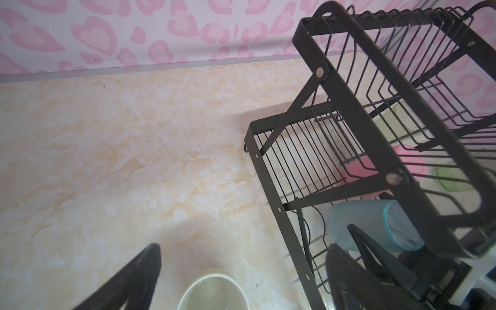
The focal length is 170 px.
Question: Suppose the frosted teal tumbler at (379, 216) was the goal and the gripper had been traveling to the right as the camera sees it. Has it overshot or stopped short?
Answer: Stopped short.

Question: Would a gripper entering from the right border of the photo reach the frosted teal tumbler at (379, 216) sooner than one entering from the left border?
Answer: Yes.

